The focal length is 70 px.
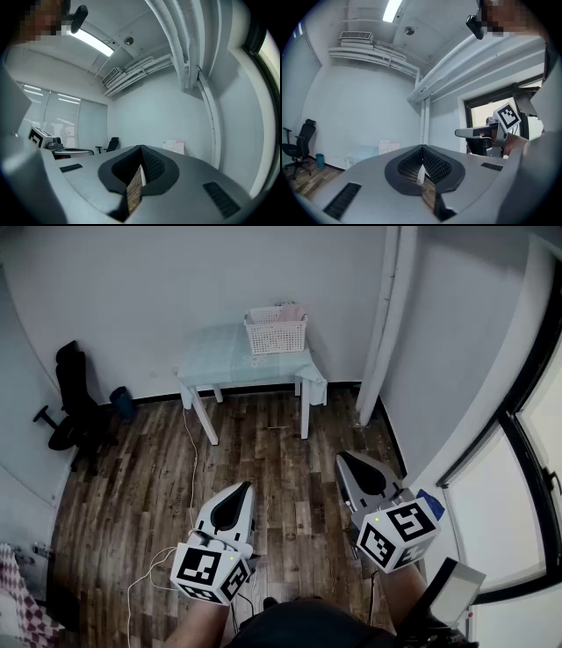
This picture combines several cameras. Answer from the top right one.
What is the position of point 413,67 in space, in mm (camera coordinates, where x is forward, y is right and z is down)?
(1543, -206, -1170)

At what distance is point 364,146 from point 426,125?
4.628ft

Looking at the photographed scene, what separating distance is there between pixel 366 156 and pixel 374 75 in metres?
1.971

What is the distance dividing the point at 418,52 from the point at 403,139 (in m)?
2.483

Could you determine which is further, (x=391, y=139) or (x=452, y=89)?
(x=391, y=139)

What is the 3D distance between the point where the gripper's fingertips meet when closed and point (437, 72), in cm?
97.6

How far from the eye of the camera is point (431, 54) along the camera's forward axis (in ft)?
5.327

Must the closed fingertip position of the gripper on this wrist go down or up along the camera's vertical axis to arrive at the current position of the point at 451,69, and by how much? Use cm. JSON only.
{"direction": "up", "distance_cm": 65.9}

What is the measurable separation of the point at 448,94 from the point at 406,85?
1.282m

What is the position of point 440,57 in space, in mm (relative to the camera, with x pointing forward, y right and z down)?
(1494, 515, -1549)

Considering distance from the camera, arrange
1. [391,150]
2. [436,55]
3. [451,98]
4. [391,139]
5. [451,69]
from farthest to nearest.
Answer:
[436,55] → [391,139] → [451,98] → [391,150] → [451,69]

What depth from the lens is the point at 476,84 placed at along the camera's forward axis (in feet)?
2.648

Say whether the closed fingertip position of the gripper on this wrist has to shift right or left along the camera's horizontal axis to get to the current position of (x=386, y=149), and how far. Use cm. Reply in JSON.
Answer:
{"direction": "left", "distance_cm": 56.2}

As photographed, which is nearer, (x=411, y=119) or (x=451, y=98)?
(x=451, y=98)

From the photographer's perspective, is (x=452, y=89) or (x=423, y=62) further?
(x=423, y=62)

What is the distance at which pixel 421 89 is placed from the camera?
1257mm

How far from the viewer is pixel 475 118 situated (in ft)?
3.318

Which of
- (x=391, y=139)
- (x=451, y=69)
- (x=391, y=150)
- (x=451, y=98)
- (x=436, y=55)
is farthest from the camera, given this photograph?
(x=436, y=55)

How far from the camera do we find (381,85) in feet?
4.920

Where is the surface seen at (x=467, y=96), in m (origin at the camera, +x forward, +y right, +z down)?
(1.005, 0.787, -0.286)

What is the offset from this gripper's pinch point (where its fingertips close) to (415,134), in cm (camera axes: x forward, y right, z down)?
(160.3, -17.0, 54.2)

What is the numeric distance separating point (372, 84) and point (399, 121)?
1181 mm

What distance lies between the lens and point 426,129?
132.7cm

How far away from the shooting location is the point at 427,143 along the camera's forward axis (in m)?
1.276

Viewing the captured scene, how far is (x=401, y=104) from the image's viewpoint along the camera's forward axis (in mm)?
1701

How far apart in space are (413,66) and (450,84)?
1.087 m

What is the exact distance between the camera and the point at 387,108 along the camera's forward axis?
1.480 metres
